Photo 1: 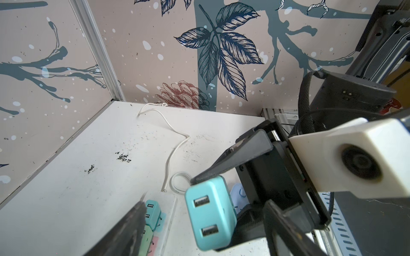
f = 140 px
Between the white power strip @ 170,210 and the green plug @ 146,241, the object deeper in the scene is the white power strip.
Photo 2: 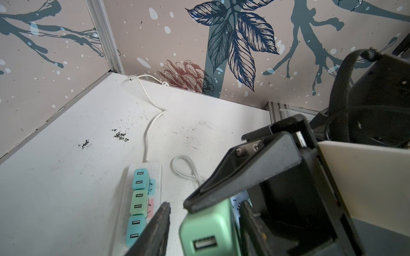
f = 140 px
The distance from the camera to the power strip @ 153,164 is 36.5 centimeters.
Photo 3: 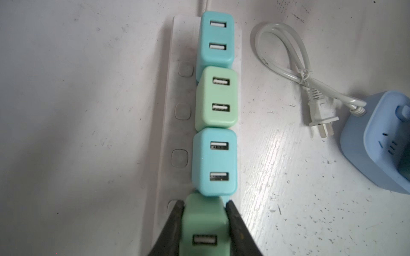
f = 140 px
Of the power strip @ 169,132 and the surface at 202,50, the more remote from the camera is the power strip @ 169,132.
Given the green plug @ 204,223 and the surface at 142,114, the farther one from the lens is the surface at 142,114.
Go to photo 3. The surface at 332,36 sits 21.3 centimeters from the camera.
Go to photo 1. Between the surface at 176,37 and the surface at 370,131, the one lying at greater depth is the surface at 176,37.
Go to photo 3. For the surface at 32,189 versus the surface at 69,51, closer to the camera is the surface at 32,189.
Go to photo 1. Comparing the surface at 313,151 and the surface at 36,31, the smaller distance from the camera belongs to the surface at 313,151.
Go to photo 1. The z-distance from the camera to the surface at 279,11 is 43.2 centimeters.
